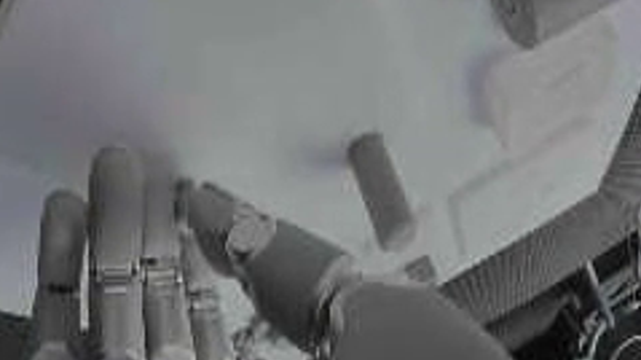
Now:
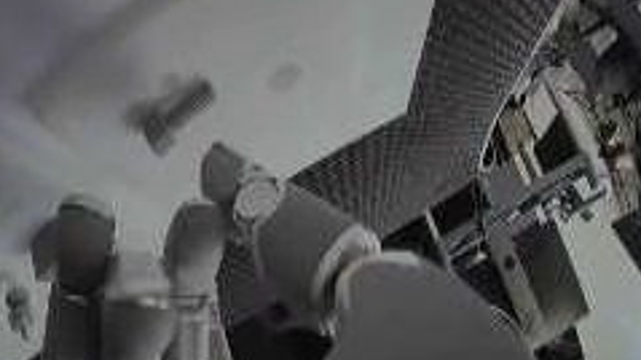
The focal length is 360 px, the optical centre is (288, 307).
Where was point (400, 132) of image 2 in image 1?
[588, 204]
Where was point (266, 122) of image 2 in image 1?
[530, 207]
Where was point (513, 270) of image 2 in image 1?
out of view
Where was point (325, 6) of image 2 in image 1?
[575, 153]
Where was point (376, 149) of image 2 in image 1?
[573, 216]
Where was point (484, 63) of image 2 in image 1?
out of view
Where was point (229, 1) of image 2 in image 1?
[543, 157]
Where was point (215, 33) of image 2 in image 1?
[532, 170]
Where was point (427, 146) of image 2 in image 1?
[603, 210]
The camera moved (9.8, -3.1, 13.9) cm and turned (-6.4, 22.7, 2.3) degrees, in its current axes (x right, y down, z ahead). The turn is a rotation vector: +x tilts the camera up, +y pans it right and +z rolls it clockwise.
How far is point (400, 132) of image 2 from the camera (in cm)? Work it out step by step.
Same point in image 1: (588, 204)
Lens distortion: too large to triangulate
Estimated depth ≈ 27.7 cm
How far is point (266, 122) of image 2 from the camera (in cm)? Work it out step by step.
Same point in image 1: (530, 207)
Lens distortion: too large to triangulate
Estimated depth ≈ 17.3 cm
